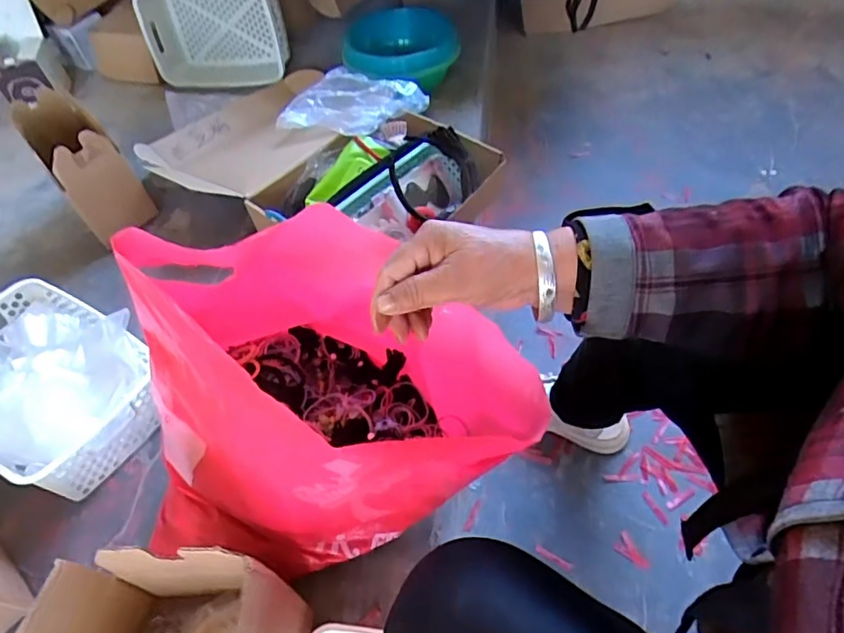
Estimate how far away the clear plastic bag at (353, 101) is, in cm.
97.9
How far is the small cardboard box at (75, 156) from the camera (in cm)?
93.9
